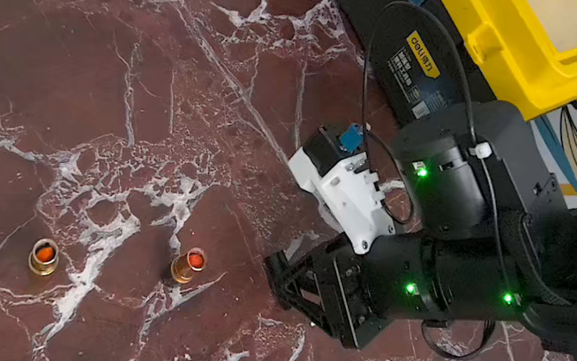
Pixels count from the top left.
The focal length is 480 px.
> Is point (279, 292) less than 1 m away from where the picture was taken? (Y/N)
Y
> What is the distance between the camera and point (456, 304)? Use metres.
0.318 m
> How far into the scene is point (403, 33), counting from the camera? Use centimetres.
56.1 cm
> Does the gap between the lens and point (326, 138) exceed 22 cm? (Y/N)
Y
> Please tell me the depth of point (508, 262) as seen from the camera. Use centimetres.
28.9 cm
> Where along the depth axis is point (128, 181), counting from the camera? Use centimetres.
40.9 cm
